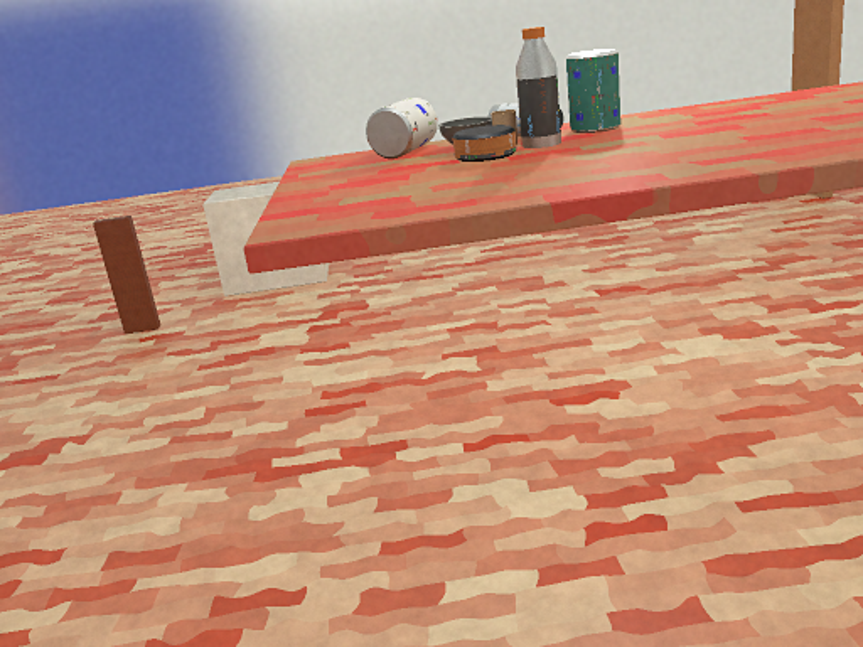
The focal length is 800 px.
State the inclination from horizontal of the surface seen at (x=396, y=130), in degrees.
90

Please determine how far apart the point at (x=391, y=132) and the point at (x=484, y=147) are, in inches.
6.5

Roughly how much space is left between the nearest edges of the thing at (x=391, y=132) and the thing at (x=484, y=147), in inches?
2.8

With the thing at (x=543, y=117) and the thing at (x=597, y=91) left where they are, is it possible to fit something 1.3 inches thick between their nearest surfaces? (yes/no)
yes

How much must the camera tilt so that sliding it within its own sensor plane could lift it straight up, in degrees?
21

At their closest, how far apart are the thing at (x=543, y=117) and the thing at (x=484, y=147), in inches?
0.7

